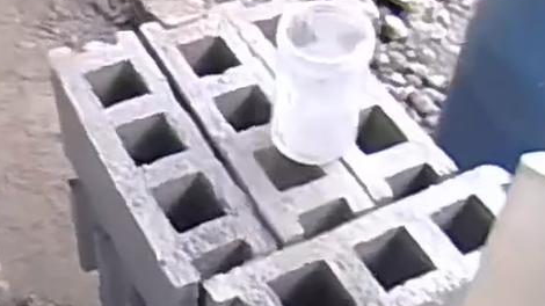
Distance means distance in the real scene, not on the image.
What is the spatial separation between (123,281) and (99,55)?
0.305 metres

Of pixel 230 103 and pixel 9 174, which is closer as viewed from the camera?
pixel 230 103

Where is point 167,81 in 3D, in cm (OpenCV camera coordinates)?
(-13.7, -9.3, 108.1)

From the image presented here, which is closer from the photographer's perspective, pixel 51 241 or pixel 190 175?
pixel 190 175

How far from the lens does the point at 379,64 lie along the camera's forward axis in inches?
106.28

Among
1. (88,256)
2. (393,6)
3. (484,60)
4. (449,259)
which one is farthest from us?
(393,6)

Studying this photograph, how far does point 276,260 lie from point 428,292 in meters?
0.168

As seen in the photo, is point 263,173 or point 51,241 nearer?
point 263,173

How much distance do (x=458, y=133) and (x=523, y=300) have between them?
0.766 metres

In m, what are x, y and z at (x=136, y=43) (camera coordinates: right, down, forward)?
(-0.185, -0.149, 1.122)

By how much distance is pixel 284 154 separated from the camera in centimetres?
100.1

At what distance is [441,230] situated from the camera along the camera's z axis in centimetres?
97.5

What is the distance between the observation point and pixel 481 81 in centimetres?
138.9

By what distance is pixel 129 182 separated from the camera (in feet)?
3.163

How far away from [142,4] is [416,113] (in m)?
0.971

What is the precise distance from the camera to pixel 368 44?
0.943 m

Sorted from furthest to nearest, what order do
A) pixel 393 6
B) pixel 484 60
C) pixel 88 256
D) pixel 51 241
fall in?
pixel 393 6 > pixel 51 241 > pixel 484 60 > pixel 88 256

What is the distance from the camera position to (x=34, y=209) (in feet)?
6.942

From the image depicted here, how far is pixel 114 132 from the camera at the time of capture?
3.301ft

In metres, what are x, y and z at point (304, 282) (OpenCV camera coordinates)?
(0.034, 0.139, 0.890)

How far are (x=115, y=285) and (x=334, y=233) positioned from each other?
34.8cm

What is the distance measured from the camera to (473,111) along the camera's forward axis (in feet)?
4.642

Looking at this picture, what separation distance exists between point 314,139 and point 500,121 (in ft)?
1.617
